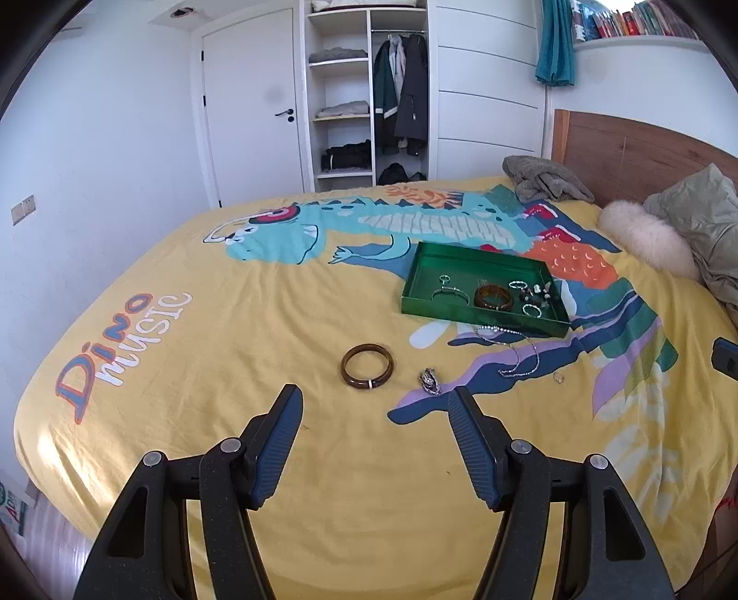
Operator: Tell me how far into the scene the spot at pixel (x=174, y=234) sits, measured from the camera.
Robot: 0.980 meters
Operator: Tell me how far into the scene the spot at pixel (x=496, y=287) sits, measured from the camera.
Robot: 0.517 meters
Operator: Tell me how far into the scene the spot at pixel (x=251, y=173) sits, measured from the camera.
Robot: 2.036 meters
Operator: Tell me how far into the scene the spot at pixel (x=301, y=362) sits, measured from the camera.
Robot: 0.401 meters
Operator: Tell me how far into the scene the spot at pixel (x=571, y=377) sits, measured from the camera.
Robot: 0.353 meters
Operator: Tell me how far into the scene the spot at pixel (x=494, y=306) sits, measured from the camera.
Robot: 0.472 meters
